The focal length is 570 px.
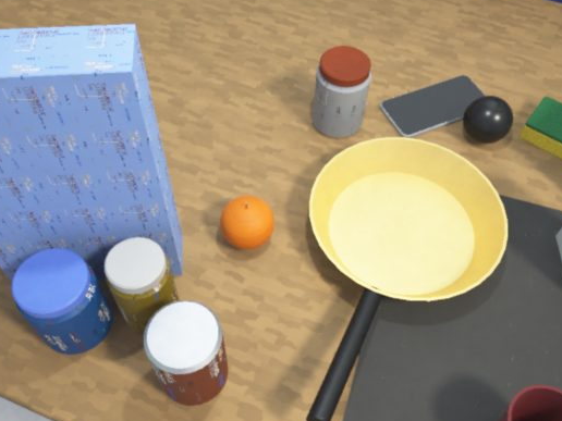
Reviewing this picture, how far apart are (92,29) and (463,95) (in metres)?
0.59

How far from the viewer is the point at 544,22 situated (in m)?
0.99

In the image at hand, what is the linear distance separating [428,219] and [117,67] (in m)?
0.46

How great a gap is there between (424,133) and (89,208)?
48.9 centimetres

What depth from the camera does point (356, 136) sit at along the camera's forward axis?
2.722ft

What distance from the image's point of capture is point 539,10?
1006 mm

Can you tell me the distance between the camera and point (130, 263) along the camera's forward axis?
22.53 inches

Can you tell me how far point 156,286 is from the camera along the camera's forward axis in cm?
57.7

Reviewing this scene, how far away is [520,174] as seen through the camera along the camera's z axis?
797mm

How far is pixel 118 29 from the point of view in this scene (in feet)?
1.50

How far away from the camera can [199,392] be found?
1.871 ft

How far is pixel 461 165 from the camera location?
29.62 inches

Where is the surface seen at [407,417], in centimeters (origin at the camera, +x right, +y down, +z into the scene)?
(13.4, 21.9, 60.4)

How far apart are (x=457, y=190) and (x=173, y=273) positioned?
0.38m

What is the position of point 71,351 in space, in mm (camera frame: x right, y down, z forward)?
(-228, 154, 622)

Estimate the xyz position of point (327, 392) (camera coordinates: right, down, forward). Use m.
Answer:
(0.044, 0.174, 0.547)
